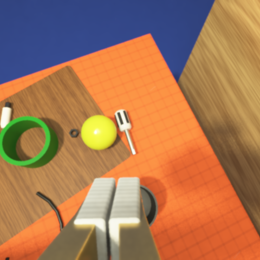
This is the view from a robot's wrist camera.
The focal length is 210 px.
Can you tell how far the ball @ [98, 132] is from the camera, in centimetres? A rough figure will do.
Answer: 38 centimetres
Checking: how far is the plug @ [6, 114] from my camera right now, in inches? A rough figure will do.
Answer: 17 inches
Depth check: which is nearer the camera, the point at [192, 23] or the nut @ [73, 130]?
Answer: the nut @ [73, 130]
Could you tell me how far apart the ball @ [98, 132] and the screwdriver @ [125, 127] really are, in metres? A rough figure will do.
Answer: 0.07 metres
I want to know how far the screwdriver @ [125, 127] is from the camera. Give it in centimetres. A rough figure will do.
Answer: 42 centimetres
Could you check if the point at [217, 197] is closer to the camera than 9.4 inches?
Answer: no
